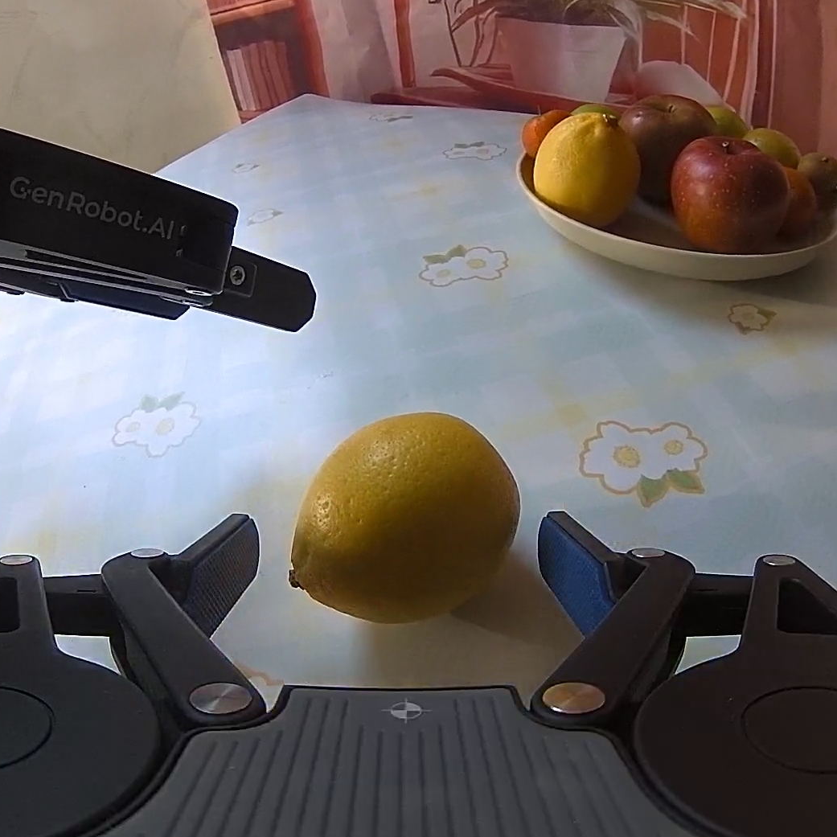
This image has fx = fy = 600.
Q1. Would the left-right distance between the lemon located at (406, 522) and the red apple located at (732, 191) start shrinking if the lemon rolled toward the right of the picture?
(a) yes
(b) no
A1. (a)

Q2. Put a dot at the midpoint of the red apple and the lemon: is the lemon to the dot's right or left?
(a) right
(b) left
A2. (b)

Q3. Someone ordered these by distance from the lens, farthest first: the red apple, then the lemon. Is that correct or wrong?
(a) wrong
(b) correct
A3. (b)

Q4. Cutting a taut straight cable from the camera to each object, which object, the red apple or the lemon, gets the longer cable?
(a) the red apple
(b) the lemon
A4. (a)

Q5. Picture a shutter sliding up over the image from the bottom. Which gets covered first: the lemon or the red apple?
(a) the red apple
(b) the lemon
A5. (b)

